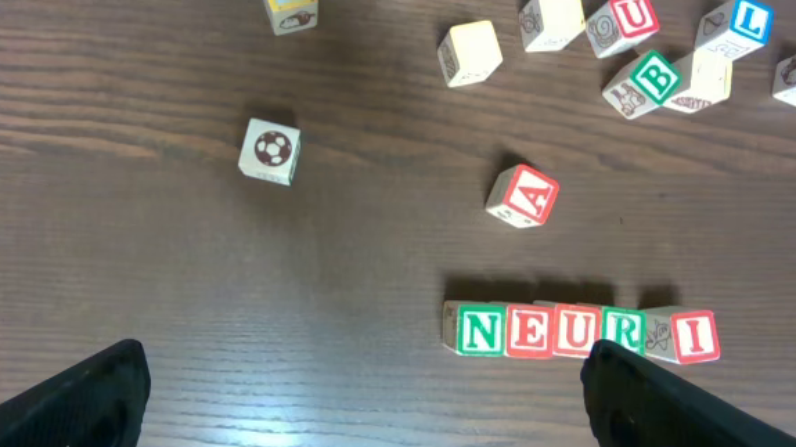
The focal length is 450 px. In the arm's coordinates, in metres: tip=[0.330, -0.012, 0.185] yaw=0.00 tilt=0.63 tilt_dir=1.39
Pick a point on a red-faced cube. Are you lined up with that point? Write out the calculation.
Red-faced cube: pixel (522, 195)
Going straight down, the gripper lands at: (318, 310)
Offset right in the image ~ 0.123 m
Offset up in the image ~ 0.072 m
Image right, in the arm's axes = (cos(yaw), sin(yaw)) = (cos(0.00), sin(0.00)) = (1.000, 0.000)
Image up, in the arm's axes = (-sin(yaw), cos(yaw)) = (0.000, 1.000)
Move = offset right * image right + offset up * image up = 0.123 * (1.000, 0.000) + 0.072 * (0.000, 1.000) = (0.123, 0.072) m
New position = tip + move = (0.330, -0.012) + (0.123, 0.072) = (0.453, 0.060) m
Distance to move = sqrt(0.123**2 + 0.072**2) = 0.143 m
Lined up (within 0.02 m)? 0.143 >= 0.02, so no
